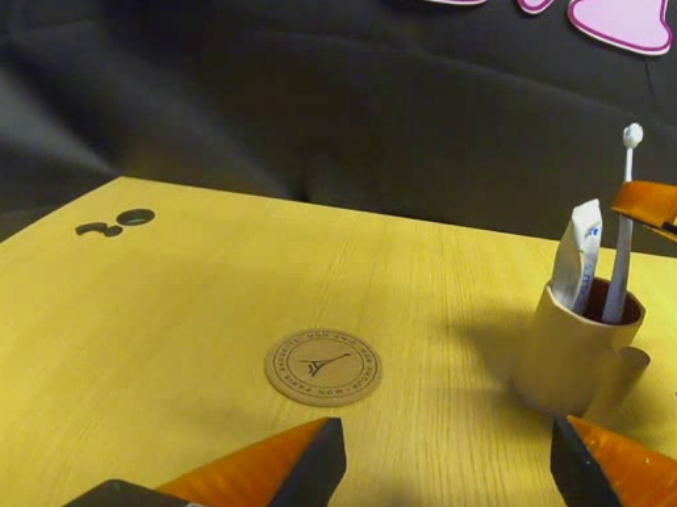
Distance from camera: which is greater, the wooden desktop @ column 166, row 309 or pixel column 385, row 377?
The wooden desktop @ column 166, row 309, by depth.
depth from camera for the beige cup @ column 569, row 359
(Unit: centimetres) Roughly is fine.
Around 23cm.
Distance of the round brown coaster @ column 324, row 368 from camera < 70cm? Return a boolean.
true
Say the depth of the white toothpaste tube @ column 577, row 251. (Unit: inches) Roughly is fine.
That's 9in.
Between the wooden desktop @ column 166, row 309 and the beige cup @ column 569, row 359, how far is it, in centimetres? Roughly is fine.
~33cm
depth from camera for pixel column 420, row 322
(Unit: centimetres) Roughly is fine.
38cm, roughly.
